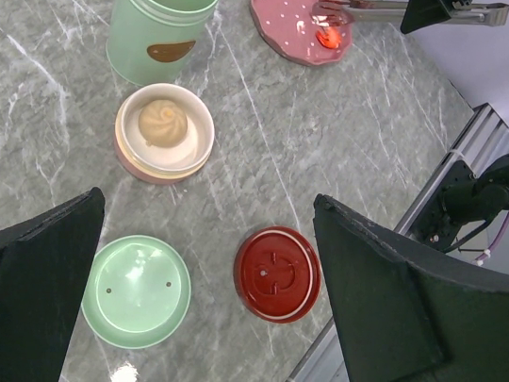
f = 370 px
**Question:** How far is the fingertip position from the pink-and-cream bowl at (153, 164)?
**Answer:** 271 millimetres

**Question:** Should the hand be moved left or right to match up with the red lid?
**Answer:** right

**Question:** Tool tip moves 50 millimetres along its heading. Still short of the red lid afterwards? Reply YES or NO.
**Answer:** YES

